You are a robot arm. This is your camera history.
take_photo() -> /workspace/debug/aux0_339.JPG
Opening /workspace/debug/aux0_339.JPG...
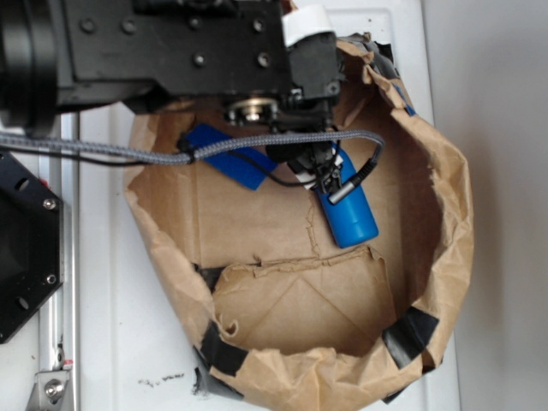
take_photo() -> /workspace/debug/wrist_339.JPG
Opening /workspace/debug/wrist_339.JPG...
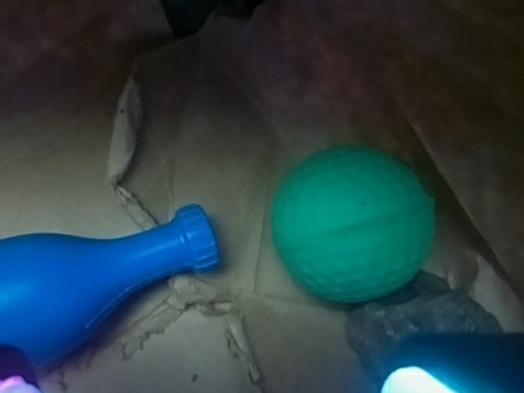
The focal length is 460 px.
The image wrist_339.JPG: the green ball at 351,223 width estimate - 1.6 inches
